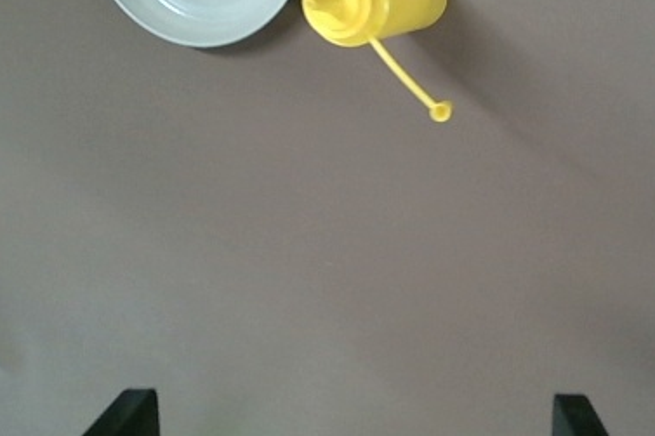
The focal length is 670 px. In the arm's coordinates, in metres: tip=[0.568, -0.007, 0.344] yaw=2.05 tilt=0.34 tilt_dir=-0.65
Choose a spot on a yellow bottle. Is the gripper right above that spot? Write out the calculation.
Yellow bottle: pixel (360, 0)
Spot straight below the gripper: (532, 128)
Gap right in the picture ≈ -0.071 m
Gap up in the picture ≈ 0.092 m
Picture right, in the arm's axes = (cos(yaw), sin(yaw)) = (cos(2.05), sin(2.05)) = (-0.461, 0.887)
Picture up, in the arm's axes = (-sin(yaw), cos(yaw)) = (-0.887, -0.461)
Move = gap right × picture right + gap up × picture up = -0.071 × (-0.461, 0.887) + 0.092 × (-0.887, -0.461) = (-0.049, -0.105) m
Goal = tip + move = (0.568, -0.007) + (-0.049, -0.105) = (0.519, -0.112) m
Distance to move = √((-0.049)² + (-0.105)²) = 0.116 m
Lined up (within 0.02 m)? 0.116 ≥ 0.02, so no
